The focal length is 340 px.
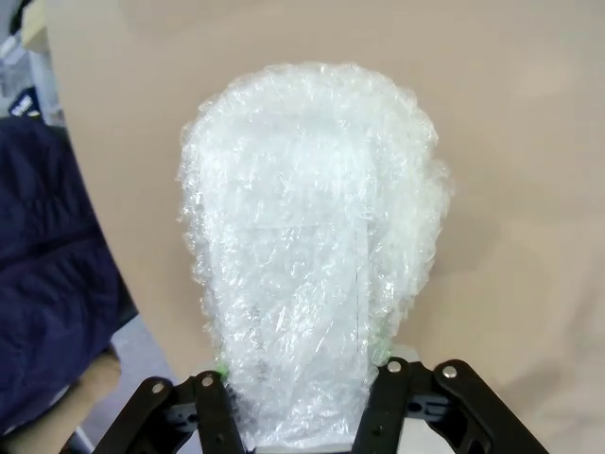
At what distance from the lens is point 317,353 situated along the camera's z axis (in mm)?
94

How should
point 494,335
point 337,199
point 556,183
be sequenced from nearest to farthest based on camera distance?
point 337,199, point 556,183, point 494,335

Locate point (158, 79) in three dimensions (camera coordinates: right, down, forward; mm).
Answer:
(-106, -110, 215)

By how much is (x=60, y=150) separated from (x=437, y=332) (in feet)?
1.47

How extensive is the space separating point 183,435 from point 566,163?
0.994ft

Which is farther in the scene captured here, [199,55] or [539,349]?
[539,349]

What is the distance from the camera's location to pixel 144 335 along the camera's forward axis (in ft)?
4.67

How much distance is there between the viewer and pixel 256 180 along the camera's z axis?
0.287 feet

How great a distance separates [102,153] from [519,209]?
0.33 m

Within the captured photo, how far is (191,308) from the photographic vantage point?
0.873 feet

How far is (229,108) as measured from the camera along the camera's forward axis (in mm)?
94

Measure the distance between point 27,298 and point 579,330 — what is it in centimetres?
54.1

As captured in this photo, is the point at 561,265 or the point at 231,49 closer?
the point at 231,49

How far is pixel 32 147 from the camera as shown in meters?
0.29

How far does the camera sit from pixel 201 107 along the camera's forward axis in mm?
218

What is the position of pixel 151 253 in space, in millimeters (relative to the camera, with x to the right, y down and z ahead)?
(-122, 16, 254)

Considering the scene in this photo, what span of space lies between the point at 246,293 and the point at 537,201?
0.24 meters

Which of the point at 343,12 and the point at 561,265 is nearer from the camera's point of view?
the point at 343,12

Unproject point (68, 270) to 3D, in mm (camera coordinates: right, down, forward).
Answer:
(-254, 40, 305)

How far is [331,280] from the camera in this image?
3.53 inches

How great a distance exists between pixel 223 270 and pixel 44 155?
36.2cm

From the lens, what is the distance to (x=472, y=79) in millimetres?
204

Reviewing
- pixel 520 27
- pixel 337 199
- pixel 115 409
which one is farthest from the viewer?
pixel 115 409
